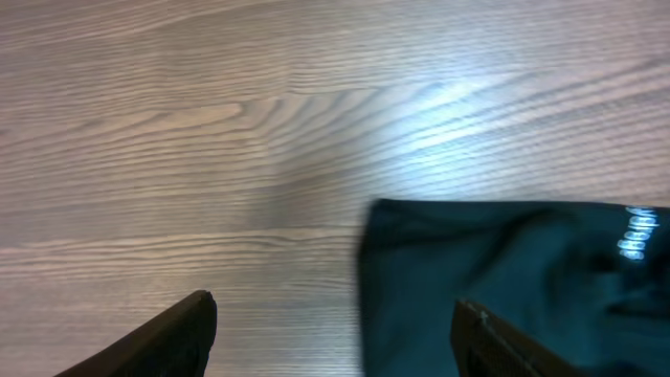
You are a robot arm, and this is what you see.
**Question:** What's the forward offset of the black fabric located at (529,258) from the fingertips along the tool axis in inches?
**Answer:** 6.6 inches.

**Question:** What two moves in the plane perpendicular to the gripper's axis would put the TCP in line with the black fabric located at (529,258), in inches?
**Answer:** Right: 6.7 inches, down: 4.4 inches.

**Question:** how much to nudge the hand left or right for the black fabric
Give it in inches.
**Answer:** Right: 6.7 inches.

